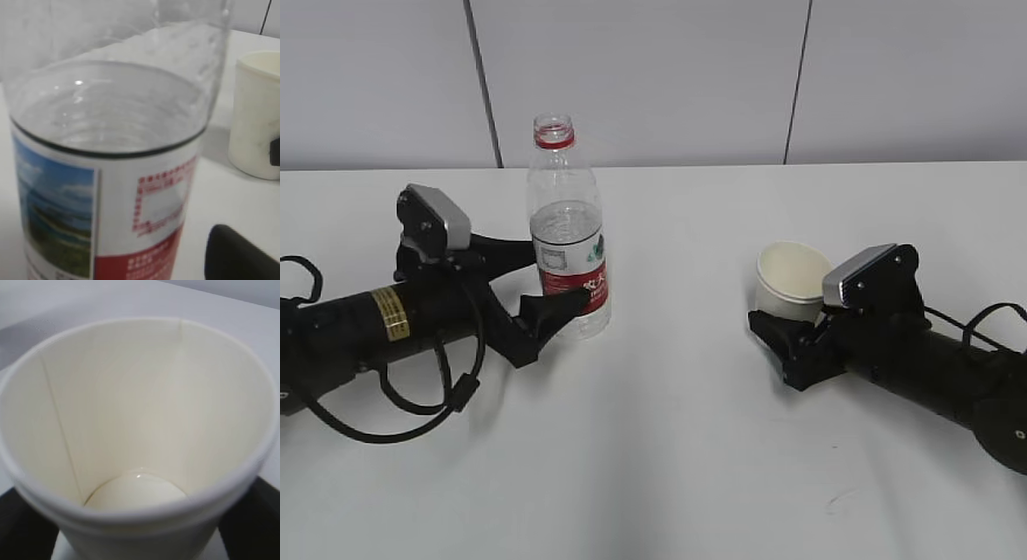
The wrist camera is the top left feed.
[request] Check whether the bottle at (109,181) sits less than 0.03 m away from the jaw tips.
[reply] No
